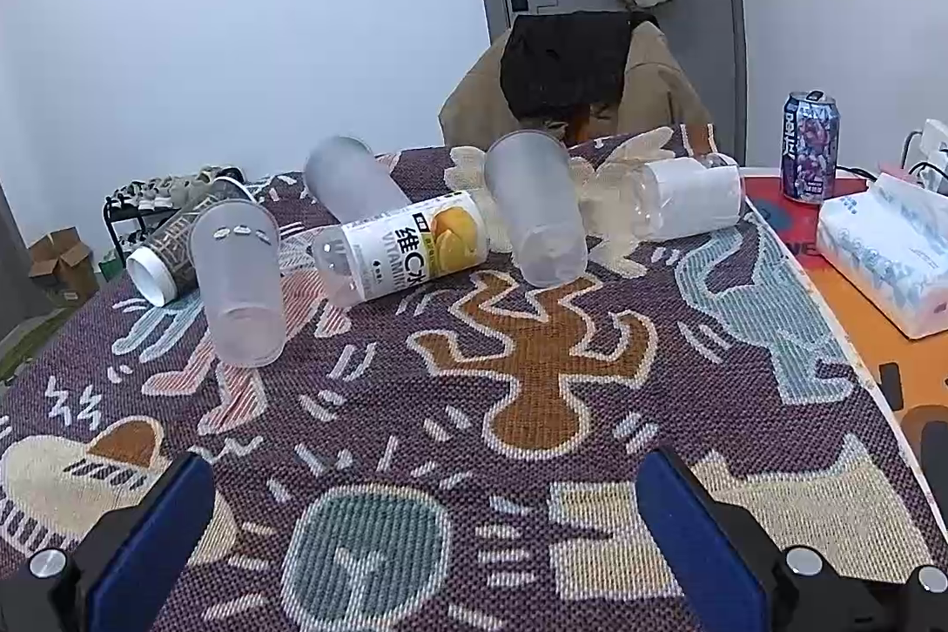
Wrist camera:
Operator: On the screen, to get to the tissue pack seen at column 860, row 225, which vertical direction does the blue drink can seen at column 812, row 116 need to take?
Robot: down
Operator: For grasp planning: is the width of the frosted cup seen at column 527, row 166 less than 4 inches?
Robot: Yes.
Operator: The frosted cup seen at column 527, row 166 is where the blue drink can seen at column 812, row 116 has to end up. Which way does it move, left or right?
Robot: left
